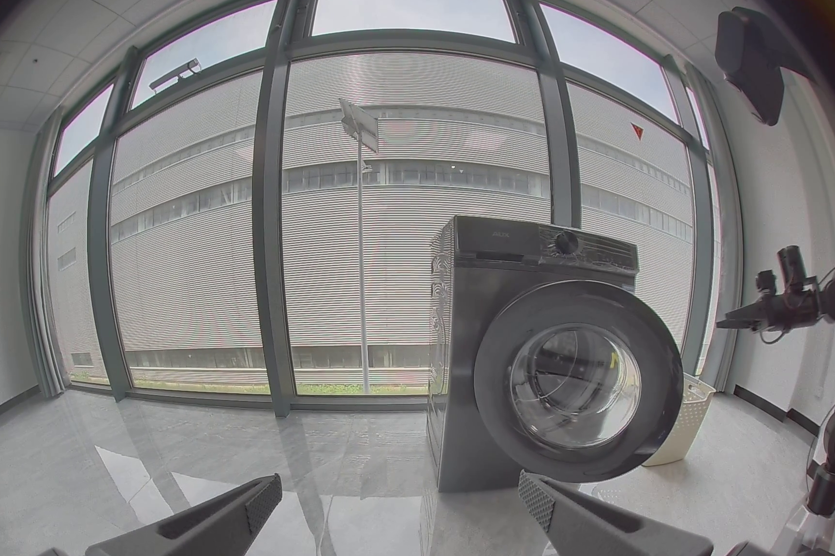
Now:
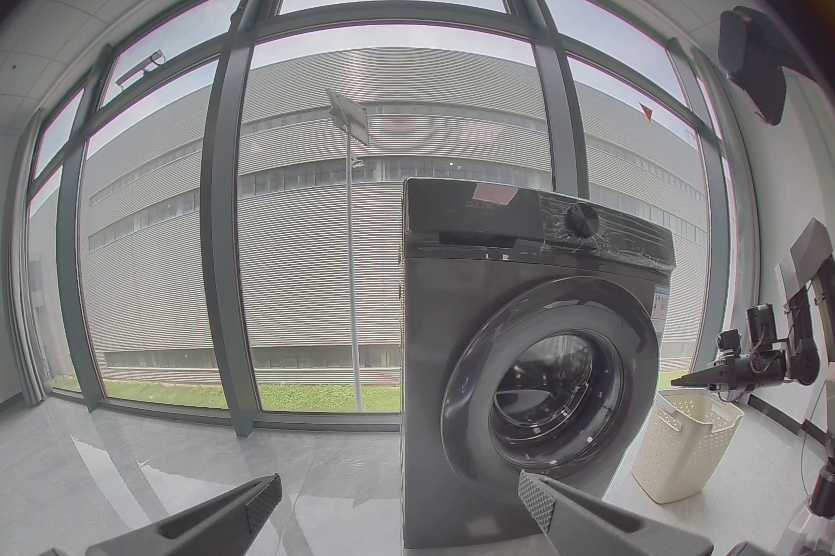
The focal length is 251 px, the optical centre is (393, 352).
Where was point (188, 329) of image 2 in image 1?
[229, 321]
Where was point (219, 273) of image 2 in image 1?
[269, 270]
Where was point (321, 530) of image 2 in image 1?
[366, 485]
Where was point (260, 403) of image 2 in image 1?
[295, 387]
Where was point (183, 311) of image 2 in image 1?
[225, 304]
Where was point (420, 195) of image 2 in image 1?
[466, 225]
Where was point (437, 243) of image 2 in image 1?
[474, 259]
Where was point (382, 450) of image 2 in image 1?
[411, 426]
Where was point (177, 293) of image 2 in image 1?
[220, 288]
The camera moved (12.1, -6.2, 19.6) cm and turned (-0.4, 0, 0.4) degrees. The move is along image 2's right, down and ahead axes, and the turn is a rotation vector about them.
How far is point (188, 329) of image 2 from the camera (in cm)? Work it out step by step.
Match in image 1: (229, 321)
Lens distortion: too large to triangulate
Depth by eye ≈ 105.6 cm
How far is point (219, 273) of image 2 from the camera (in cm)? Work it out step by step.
Match in image 1: (269, 270)
Lens distortion: too large to triangulate
Depth by eye ≈ 86.1 cm
